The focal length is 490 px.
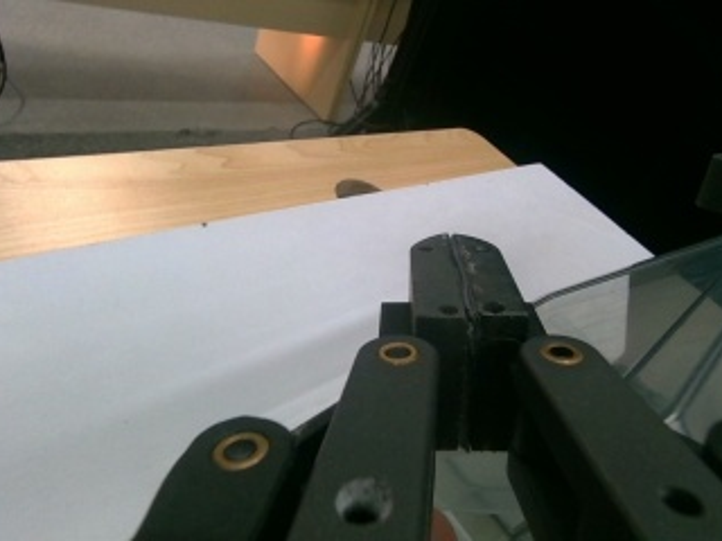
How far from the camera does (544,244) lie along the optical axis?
415 millimetres

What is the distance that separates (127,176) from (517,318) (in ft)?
1.041

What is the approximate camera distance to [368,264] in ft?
1.045

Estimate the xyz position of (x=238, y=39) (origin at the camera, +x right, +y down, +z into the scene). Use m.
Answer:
(-0.541, -1.029, 2.219)

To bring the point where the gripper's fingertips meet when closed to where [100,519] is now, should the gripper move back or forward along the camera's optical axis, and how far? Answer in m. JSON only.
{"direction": "forward", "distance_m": 0.064}

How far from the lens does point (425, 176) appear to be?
1.547 feet

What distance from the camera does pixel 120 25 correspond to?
1.965 m

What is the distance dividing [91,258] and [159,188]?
99mm

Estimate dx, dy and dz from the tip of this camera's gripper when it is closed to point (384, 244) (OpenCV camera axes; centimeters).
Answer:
(-0.2, -2.0, 23.0)

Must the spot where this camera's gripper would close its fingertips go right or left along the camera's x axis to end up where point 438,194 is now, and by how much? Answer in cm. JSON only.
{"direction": "right", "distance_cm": 4.8}

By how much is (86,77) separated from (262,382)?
1.772m

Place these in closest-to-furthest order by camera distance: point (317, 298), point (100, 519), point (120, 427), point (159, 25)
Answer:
point (100, 519)
point (120, 427)
point (317, 298)
point (159, 25)

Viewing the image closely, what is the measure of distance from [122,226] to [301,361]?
0.470 ft

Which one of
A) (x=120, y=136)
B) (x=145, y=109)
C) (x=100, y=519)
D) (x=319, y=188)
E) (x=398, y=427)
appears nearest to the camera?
(x=398, y=427)

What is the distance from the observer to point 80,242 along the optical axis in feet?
0.931

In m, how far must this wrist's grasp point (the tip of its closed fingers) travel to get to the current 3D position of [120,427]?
0.155

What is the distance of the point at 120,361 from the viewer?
8.57 inches

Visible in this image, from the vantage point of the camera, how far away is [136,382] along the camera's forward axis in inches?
8.41

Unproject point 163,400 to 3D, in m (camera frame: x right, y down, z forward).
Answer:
(-0.082, 0.054, 0.212)

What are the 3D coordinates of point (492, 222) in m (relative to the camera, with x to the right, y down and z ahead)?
(0.113, -0.041, 0.412)

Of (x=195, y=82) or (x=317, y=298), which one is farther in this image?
(x=195, y=82)

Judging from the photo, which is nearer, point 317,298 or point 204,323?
point 204,323

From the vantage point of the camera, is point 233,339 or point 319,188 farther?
point 319,188

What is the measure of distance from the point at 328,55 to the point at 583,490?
1.939 m

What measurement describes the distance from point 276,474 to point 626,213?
110.9 cm

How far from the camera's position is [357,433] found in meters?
0.058

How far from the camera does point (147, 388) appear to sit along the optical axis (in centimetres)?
21.3
